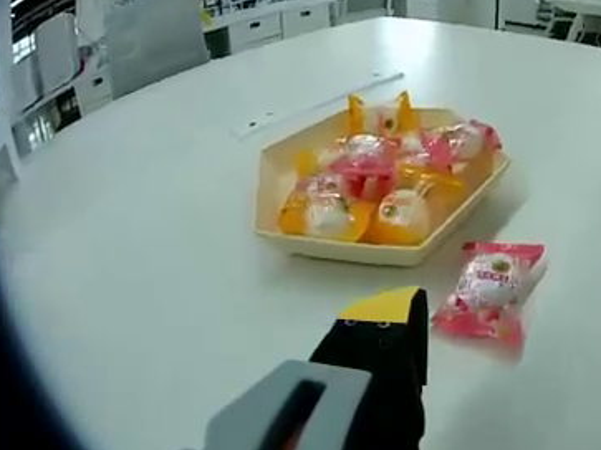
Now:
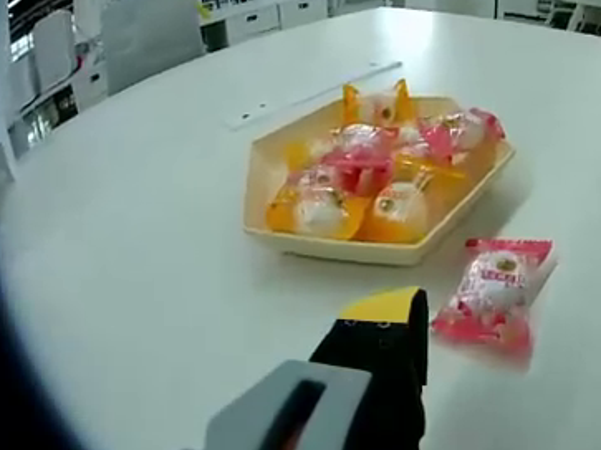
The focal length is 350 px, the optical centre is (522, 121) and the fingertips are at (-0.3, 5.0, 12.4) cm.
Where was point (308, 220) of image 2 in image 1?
[318, 224]
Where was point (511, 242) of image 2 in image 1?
[506, 246]
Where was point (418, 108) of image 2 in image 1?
[419, 119]
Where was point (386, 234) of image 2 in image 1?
[390, 237]
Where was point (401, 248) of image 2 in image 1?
[404, 250]
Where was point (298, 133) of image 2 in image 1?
[306, 141]
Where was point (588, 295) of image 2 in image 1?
[580, 294]
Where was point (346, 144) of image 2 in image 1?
[352, 153]
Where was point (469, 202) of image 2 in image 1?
[467, 208]
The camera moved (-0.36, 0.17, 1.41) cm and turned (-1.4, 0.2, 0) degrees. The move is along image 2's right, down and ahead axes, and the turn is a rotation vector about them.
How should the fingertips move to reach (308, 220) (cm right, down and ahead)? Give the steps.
In image 1: (318, 224)
Lens distortion: large, but it mostly cancels out here
With the camera's turn undone = (318, 224) rotated by (1.4, -0.2, 0) degrees = (318, 215)
Parallax in x = 318 − 308 = 10 px
Pixels from centre = 318 − 522 = -204 px
Depth = (focal length × move right − pixels from centre × move ahead) / parallax = (350 × (-0.36) − (-204) × 1.41) / 10 = (-126 − (-287.64)) / 10 = 161.64 / 10 = 16.2 cm
Right of the camera ≈ -11.8 cm
Down from the camera ≈ 5.5 cm
From the fingertips = (right, down, depth) − fingertips = (-11.8, 5.5, 16.2) − (-0.3, 5.0, 12.4) = (-11.5, 0.5, 3.8) cm
Would the fingertips close on that exact spot? no
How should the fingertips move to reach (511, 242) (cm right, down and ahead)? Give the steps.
In image 1: (506, 246)
Lens distortion: small
With the camera's turn undone = (506, 246) rotated by (1.4, -0.2, 0) degrees = (505, 236)
Parallax in x = 505 − 511 = -6 px, too small to triangulate
Estimated depth ≈ 19.2 cm
Right of the camera ≈ -0.6 cm
Down from the camera ≈ 7.0 cm
From the fingertips = (right, down, depth) − fingertips = (-0.6, 7.0, 19.2) − (-0.3, 5.0, 12.4) = (-0.3, 2.0, 6.8) cm
Would the fingertips close on that exact spot? no
